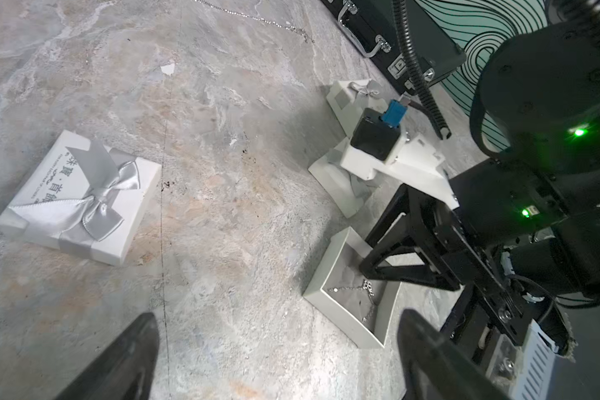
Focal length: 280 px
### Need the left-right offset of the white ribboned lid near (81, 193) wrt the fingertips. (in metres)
I'd say 0.137 m to the left.

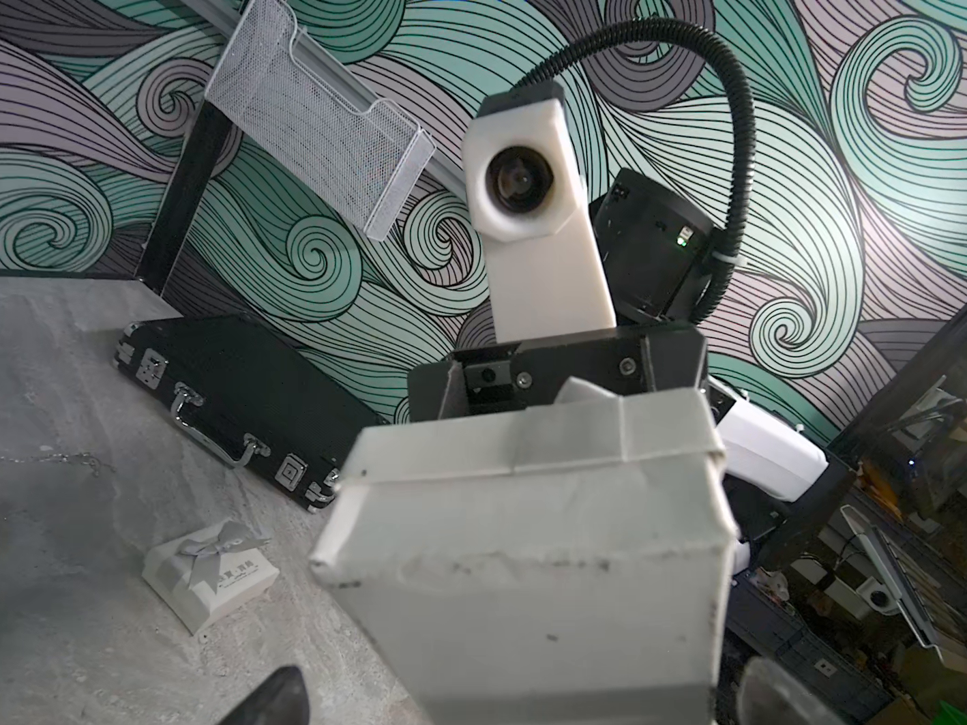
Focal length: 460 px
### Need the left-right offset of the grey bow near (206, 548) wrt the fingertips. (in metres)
I'd say 0.276 m to the left.

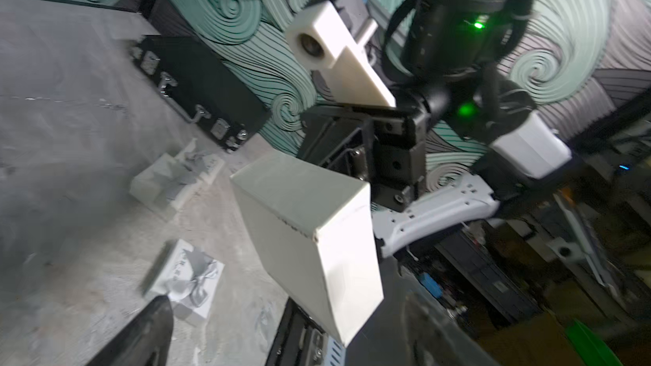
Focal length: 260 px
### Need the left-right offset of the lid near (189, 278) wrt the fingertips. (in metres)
I'd say 0.122 m to the left.

